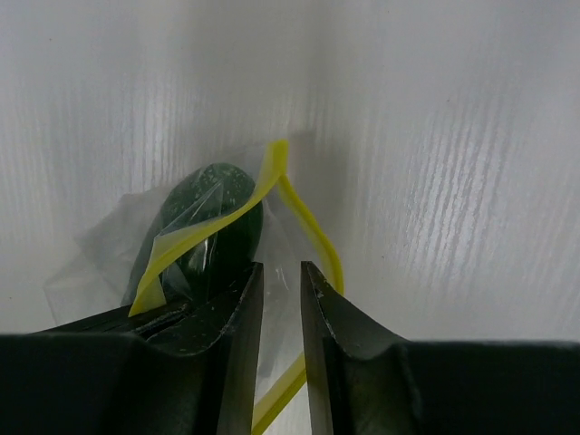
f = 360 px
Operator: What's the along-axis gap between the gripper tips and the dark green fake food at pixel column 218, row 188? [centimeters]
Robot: 1.8 centimeters
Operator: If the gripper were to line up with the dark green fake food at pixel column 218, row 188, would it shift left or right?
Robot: left
